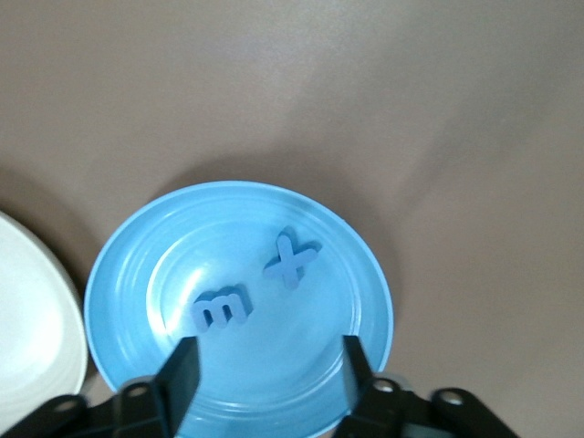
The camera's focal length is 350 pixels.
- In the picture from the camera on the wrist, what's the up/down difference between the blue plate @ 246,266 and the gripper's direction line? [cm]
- up by 2.0 cm
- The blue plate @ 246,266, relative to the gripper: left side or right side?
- left
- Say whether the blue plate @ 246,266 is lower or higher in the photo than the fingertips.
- higher
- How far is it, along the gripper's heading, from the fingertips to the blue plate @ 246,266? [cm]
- 7.8 cm
